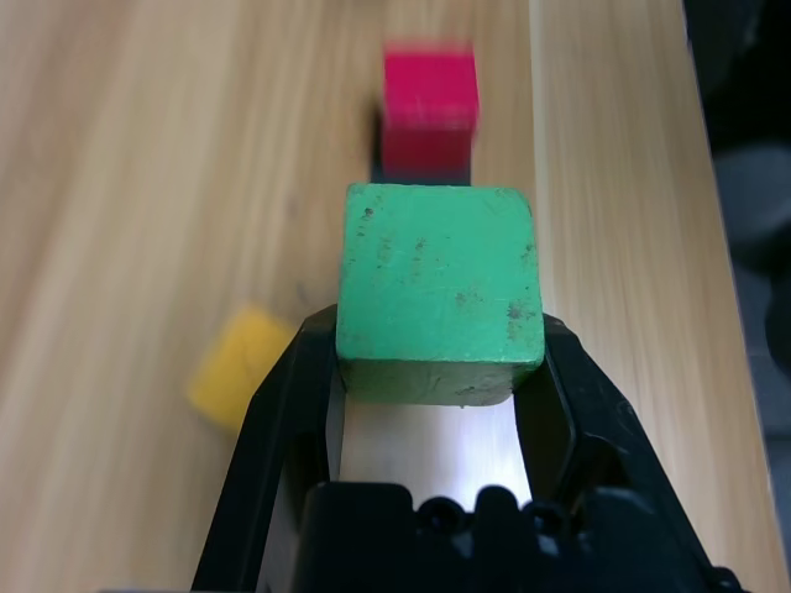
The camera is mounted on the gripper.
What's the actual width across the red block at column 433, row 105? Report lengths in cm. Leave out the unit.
3.9
